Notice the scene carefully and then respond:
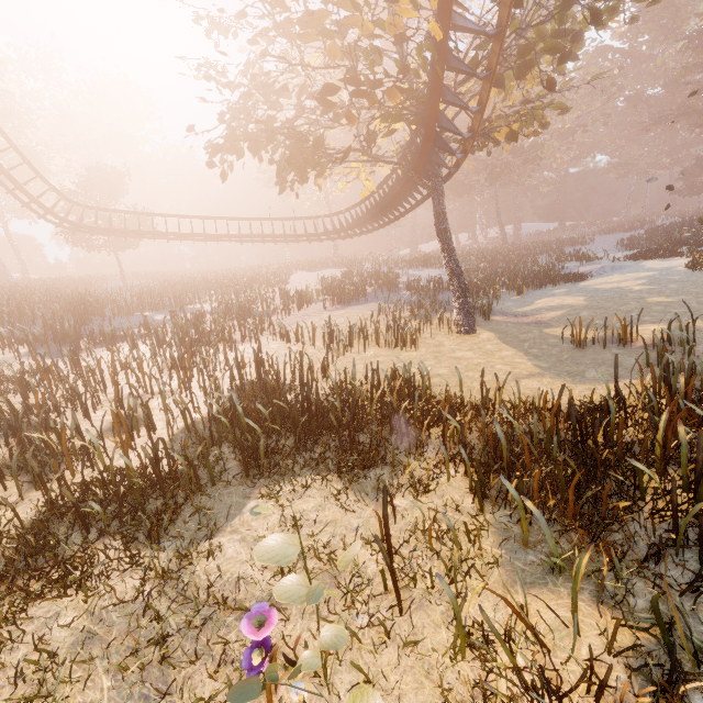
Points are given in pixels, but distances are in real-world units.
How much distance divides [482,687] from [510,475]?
3.37 m

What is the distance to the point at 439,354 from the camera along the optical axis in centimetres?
1280

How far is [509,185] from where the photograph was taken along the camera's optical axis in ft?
186

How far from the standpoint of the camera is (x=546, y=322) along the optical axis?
15422 mm

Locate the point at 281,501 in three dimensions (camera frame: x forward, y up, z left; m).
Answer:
(6.48, -2.76, 1.29)

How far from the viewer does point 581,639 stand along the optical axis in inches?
128

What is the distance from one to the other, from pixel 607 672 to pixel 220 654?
4.00m

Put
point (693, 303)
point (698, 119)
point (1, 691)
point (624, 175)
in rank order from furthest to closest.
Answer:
point (624, 175)
point (698, 119)
point (693, 303)
point (1, 691)

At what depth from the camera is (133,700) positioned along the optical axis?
12.4ft

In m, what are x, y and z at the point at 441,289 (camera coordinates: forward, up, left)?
(24.89, 4.39, -6.34)

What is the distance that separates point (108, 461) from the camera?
764 cm

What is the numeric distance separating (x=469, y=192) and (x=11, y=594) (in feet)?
185

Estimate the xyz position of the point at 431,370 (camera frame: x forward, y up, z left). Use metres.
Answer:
(11.39, -0.62, -2.58)

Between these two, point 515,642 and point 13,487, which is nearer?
point 515,642

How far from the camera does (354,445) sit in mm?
7938

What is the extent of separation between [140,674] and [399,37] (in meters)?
13.7

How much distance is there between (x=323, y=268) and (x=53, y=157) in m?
33.0

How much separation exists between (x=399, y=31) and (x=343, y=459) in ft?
33.9

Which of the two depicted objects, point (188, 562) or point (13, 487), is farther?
point (13, 487)

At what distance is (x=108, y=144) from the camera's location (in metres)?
52.3

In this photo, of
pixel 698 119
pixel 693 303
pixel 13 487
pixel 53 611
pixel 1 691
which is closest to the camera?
pixel 1 691

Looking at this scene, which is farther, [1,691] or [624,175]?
[624,175]

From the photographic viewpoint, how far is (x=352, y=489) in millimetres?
6609
